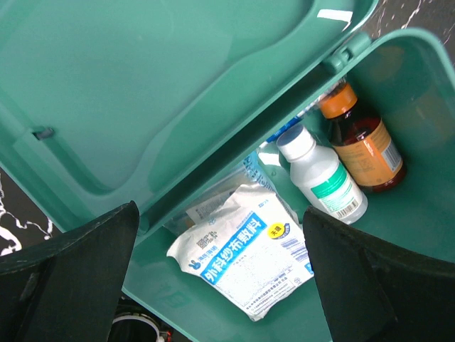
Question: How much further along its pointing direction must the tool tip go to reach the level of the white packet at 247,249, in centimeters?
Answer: 1.4 cm

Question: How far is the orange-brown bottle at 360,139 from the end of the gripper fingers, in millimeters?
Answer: 143 mm

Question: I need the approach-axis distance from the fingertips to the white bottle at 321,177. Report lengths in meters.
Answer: 0.067 m

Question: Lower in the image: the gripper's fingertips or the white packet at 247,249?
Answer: The white packet at 247,249

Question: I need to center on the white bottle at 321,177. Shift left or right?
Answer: Right

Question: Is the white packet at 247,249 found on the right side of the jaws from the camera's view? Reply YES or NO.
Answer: YES

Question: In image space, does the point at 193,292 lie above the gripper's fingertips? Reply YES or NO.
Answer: NO

